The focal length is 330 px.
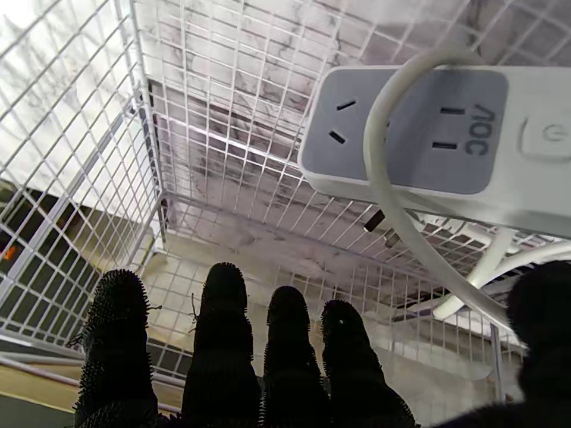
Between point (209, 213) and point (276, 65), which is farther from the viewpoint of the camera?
point (209, 213)

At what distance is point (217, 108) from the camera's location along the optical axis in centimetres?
21.9

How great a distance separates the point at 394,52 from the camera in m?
0.16

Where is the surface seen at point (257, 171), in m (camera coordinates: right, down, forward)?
(-0.023, -0.035, 0.267)

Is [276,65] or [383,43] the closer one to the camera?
[383,43]

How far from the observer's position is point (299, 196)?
28.7 centimetres

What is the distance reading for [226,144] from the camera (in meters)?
0.25

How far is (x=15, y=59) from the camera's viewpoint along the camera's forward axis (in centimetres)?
22.7

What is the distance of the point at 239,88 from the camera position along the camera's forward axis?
199mm

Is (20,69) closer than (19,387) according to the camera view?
No

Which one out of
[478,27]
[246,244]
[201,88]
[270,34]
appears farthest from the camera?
[246,244]

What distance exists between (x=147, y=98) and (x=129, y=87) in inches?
0.75

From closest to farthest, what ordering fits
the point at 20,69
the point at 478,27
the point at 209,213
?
the point at 478,27
the point at 20,69
the point at 209,213

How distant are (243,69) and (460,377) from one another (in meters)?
0.88

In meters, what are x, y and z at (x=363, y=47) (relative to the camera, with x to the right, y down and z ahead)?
(0.038, -0.081, 0.159)

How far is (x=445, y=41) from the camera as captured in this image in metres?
0.15

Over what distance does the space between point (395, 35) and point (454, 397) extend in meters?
0.84

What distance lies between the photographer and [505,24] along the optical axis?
135 millimetres

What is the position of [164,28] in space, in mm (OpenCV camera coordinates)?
(-65, -100, 177)

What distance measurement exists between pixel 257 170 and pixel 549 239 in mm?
233

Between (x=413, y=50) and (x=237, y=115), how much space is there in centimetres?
11.4

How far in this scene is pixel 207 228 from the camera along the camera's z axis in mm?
409
